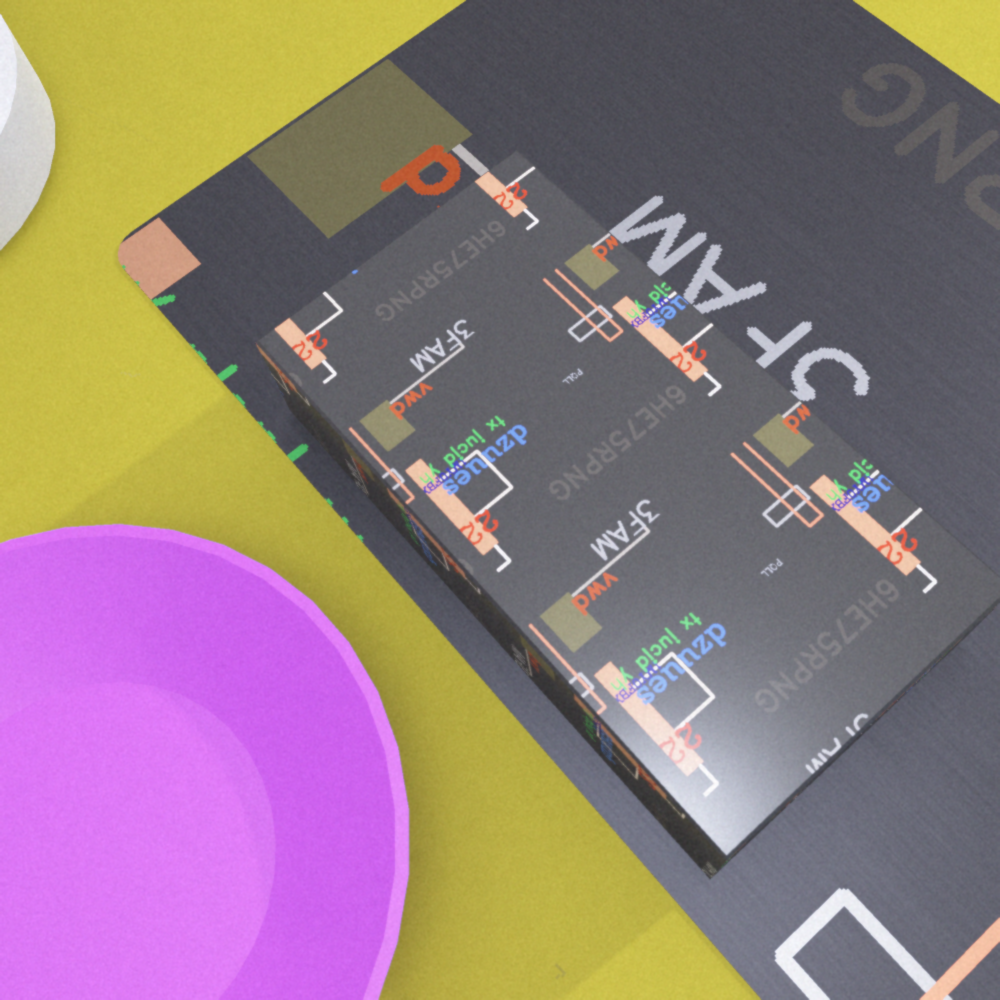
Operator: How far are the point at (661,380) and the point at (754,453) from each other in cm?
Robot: Around 2.9 centimeters
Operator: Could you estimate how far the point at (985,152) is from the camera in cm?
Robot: Around 34.7 centimeters
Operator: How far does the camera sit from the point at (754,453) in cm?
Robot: Around 27.2 centimeters
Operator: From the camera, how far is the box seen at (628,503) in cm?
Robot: Around 26.9 centimeters
